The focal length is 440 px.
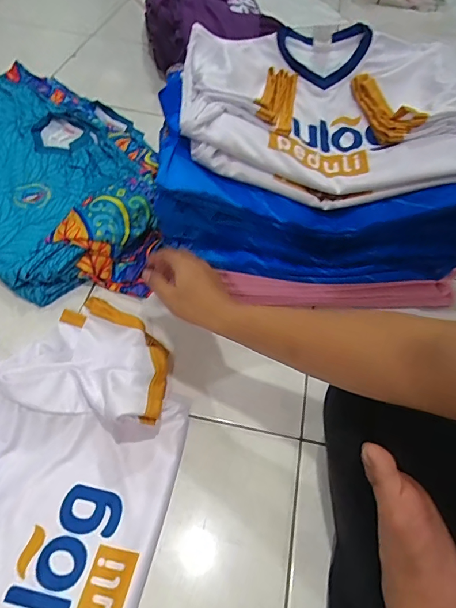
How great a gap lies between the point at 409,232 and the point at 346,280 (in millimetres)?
129

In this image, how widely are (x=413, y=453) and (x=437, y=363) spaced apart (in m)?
0.160

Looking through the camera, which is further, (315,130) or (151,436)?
(315,130)

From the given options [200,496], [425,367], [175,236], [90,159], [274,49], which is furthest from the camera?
[90,159]

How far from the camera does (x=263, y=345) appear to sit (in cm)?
53.9

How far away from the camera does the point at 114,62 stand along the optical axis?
50.94 inches

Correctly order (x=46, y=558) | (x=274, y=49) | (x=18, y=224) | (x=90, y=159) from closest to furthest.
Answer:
(x=46, y=558) → (x=274, y=49) → (x=18, y=224) → (x=90, y=159)

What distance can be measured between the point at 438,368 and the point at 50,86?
1.069 metres

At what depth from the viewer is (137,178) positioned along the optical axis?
79.3cm

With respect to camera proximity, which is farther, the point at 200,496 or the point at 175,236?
the point at 175,236

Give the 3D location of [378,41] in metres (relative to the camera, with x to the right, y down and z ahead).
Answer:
(0.260, -0.452, 0.730)

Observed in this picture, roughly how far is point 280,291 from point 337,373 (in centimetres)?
30.6

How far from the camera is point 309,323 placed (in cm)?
47.6

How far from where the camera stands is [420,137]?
648 millimetres

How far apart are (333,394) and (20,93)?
3.219 ft

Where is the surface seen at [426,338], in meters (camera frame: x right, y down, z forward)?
(0.199, 0.034, 0.431)

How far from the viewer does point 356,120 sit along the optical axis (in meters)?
0.705

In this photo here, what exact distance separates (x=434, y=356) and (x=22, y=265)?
0.642 meters

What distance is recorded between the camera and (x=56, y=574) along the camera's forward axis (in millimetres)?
521

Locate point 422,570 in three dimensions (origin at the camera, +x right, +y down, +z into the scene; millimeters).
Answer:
(185, 252, 415)

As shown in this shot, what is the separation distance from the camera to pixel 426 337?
1.417 feet

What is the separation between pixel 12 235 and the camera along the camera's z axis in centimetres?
80.5

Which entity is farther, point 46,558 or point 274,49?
point 274,49
